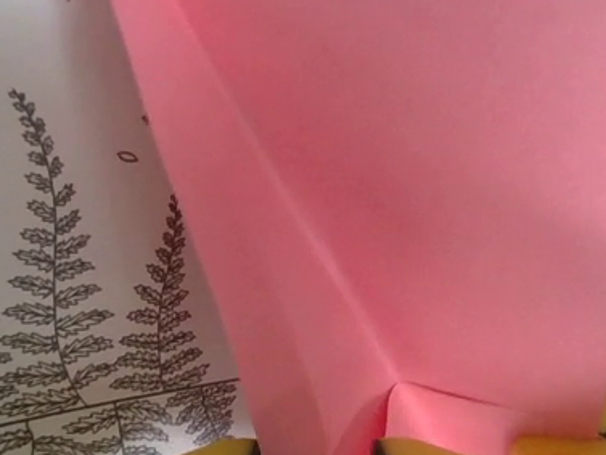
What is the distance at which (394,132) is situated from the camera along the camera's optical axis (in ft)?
0.357

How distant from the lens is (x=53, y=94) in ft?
0.304

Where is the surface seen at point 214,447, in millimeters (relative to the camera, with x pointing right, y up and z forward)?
(-12, -30, 85)

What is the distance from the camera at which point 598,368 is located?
0.403 feet

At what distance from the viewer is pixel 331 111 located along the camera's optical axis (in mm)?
107

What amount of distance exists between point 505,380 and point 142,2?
97 mm

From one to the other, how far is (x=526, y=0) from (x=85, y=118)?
0.238ft

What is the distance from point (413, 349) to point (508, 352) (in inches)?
0.74

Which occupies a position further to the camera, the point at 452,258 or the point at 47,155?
the point at 452,258

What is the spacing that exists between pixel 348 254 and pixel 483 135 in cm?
3.2

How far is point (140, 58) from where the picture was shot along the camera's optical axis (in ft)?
0.321

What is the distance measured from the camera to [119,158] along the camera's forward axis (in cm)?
9.9

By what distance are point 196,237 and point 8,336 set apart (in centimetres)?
3.2

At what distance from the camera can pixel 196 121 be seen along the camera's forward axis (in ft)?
0.337

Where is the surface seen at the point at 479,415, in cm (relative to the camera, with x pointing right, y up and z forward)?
(3.6, -3.9, 12.8)

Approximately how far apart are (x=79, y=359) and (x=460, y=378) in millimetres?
73

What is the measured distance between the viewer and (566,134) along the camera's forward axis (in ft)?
0.354

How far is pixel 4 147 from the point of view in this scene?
0.089 m

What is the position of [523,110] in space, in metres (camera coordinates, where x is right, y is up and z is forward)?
(0.038, 0.020, 0.107)

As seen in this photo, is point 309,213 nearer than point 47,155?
No
